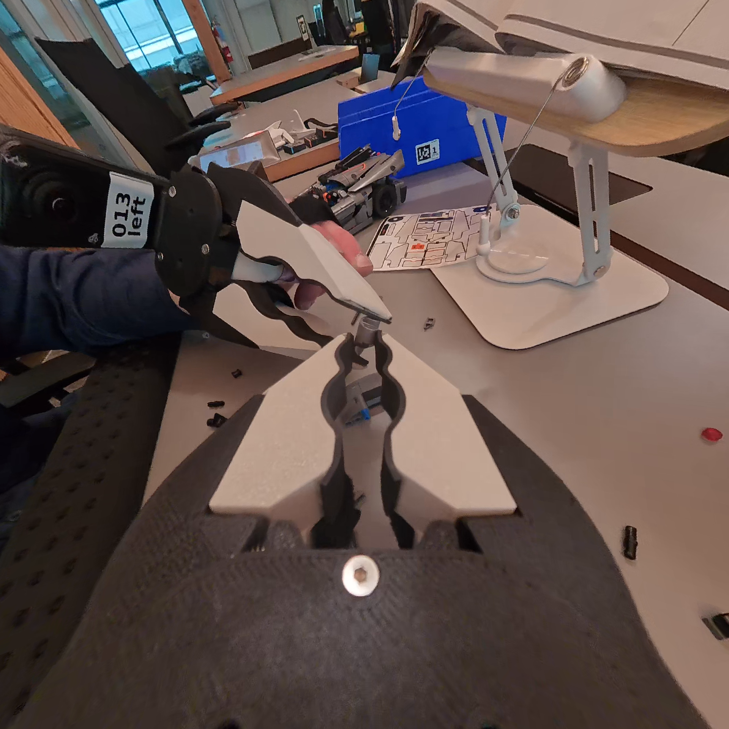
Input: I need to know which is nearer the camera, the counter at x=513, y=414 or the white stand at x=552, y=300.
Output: The counter.
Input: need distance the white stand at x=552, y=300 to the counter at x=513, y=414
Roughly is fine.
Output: Approximately 13 centimetres.
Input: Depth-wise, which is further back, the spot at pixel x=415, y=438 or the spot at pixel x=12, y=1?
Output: The spot at pixel x=12, y=1.
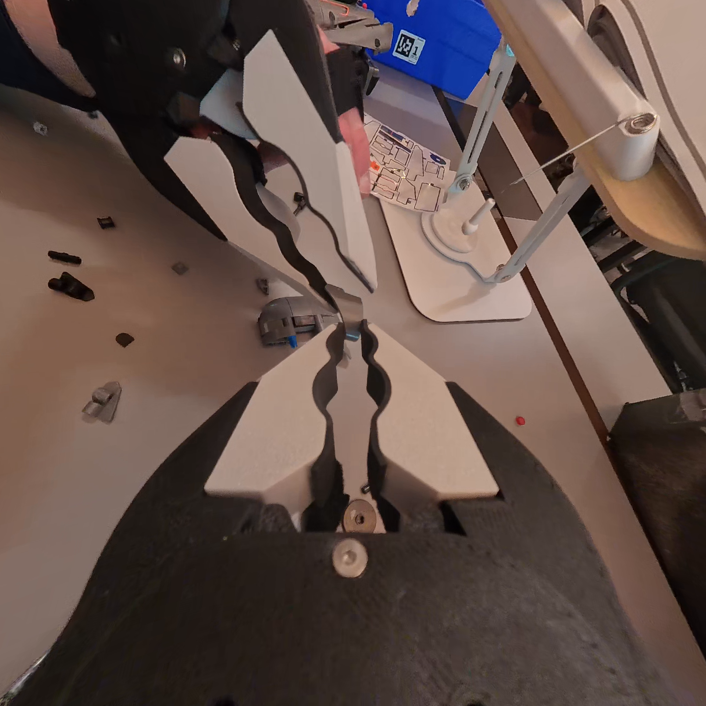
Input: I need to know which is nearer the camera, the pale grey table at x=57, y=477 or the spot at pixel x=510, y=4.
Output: The pale grey table at x=57, y=477.
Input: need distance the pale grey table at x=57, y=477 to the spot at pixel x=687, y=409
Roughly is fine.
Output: Approximately 48 centimetres.
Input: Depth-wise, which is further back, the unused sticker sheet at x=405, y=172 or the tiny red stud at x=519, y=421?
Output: The unused sticker sheet.
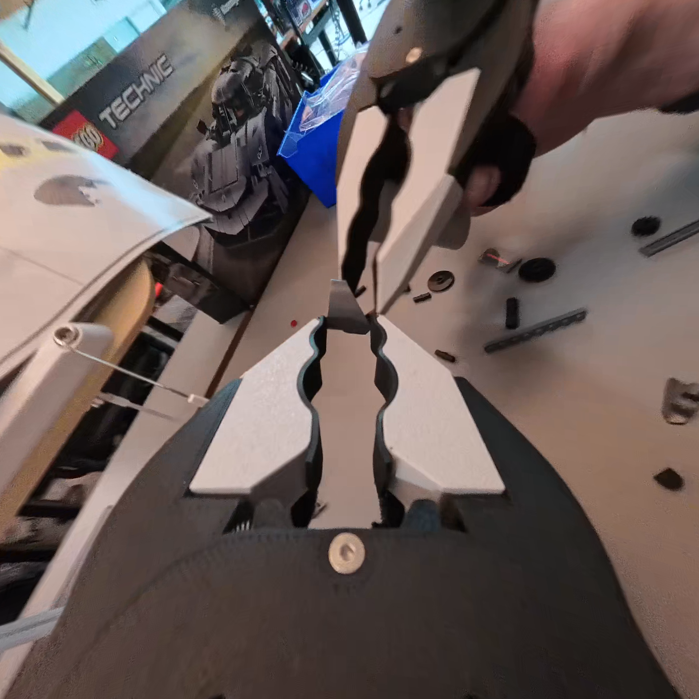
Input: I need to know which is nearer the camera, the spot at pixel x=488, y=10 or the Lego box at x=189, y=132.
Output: The spot at pixel x=488, y=10.
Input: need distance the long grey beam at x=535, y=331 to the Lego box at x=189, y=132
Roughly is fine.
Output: Approximately 44 centimetres.
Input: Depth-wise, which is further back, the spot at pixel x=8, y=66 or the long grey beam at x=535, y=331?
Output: The spot at pixel x=8, y=66.
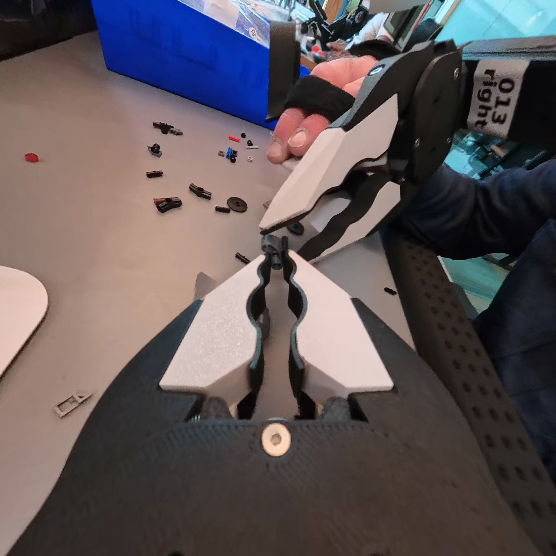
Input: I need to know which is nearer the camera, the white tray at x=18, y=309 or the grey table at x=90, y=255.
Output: The white tray.
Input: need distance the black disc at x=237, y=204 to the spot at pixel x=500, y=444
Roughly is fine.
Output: Approximately 34 centimetres.
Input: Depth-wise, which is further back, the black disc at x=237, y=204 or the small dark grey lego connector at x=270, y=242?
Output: The black disc.
